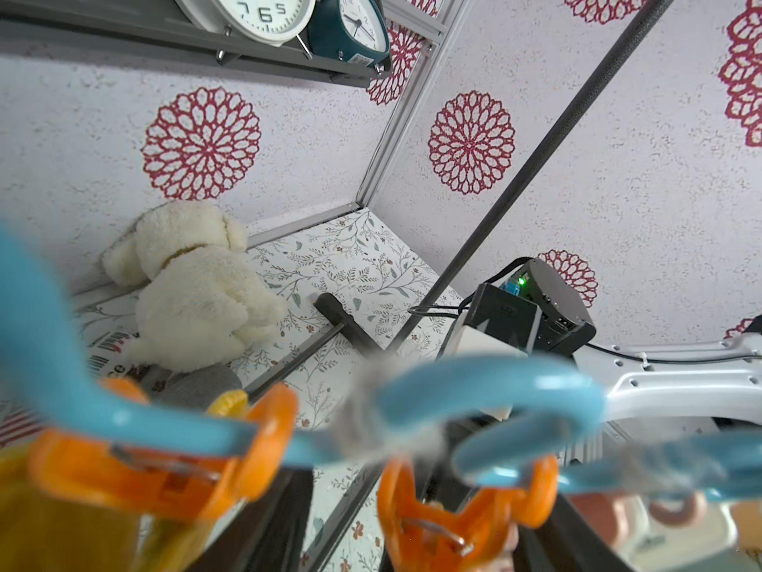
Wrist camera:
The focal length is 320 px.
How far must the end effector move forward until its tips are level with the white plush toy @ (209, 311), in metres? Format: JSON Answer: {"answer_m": 0.261}
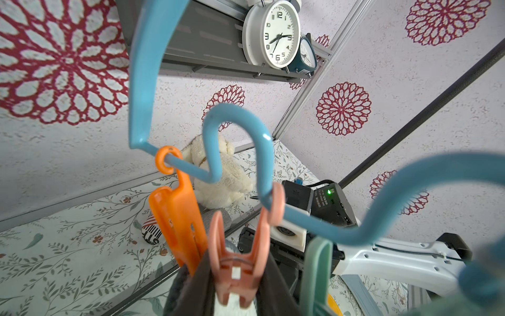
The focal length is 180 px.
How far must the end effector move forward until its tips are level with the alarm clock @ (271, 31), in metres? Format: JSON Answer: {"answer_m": 0.333}
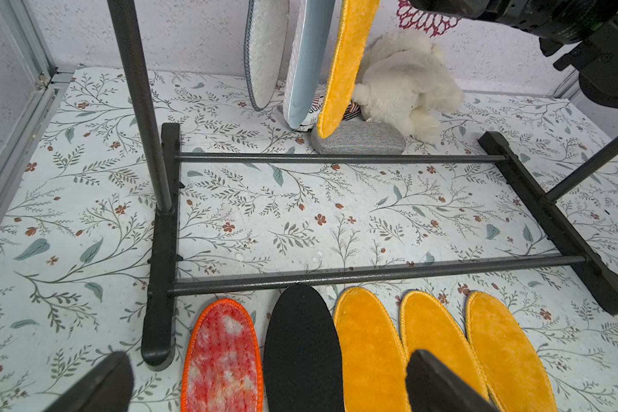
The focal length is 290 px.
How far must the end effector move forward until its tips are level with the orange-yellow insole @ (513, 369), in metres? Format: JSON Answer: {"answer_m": 0.138}
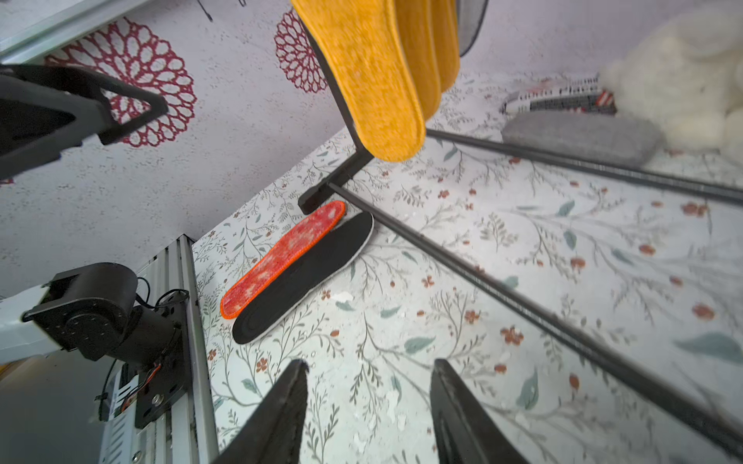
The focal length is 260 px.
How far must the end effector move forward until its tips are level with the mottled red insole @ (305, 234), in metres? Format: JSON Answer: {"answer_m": 0.312}
